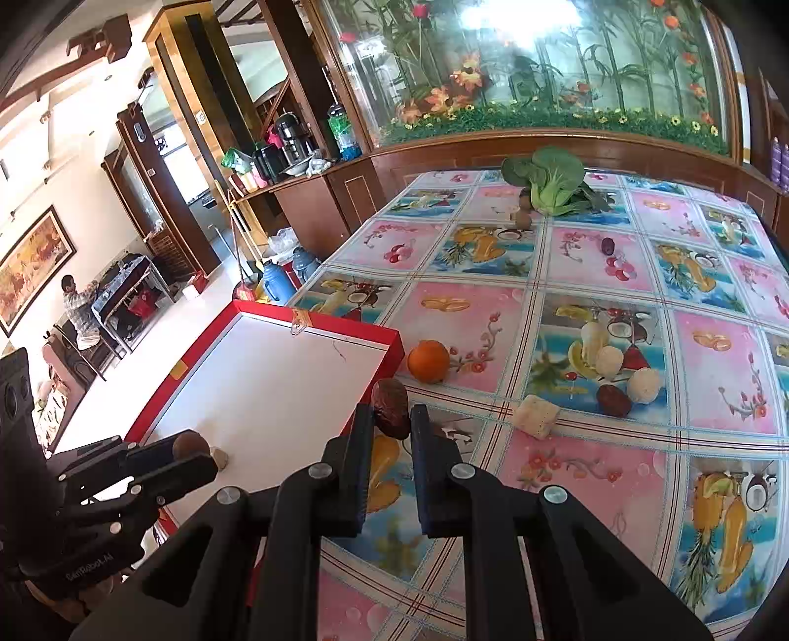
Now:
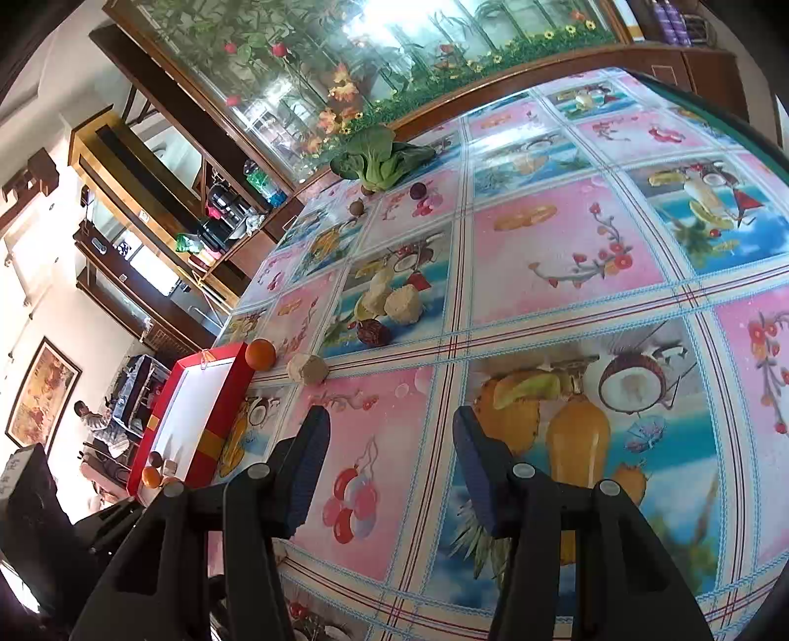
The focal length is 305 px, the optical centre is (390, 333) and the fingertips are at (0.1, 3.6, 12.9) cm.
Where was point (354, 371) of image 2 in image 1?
[589, 434]
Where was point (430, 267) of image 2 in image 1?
[647, 348]
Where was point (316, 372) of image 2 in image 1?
[554, 426]
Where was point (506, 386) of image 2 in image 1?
[709, 482]
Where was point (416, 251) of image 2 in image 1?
[629, 322]
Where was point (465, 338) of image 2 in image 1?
[686, 435]
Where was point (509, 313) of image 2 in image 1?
[711, 424]
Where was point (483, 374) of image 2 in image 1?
[697, 470]
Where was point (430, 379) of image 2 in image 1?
[665, 465]
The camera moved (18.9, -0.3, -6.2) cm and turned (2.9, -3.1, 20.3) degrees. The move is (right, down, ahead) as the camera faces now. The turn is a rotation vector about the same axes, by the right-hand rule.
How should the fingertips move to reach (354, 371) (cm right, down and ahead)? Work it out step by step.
Match in image 1: (589, 434)
Lens distortion: too large to triangulate
Estimated depth ≈ 21.9 cm
Right of the camera = (x − centre x) × depth / focal length = (354 − 390) × 21.9 / 305 = -2.6 cm
Down from the camera = (y − centre y) × depth / focal length = (371 − 333) × 21.9 / 305 = 2.7 cm
Offset = (right, down, depth) − fingertips = (-2.6, 2.7, 21.9) − (0.1, 3.6, 12.9) = (-2.7, -0.9, 9.0) cm
If I closed now, would that point be between the fingertips? no
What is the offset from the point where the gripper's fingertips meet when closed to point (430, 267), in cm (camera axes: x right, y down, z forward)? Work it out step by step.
Match in image 1: (647, 348)
Lens distortion: too large to triangulate
Estimated depth ≈ 24.1 cm
Right of the camera ≈ 3.2 cm
Down from the camera ≈ -5.4 cm
Offset = (right, down, depth) − fingertips = (3.2, -5.4, 24.1) − (0.1, 3.6, 12.9) = (3.1, -9.0, 11.2) cm
If I closed now, would that point be between the fingertips? no
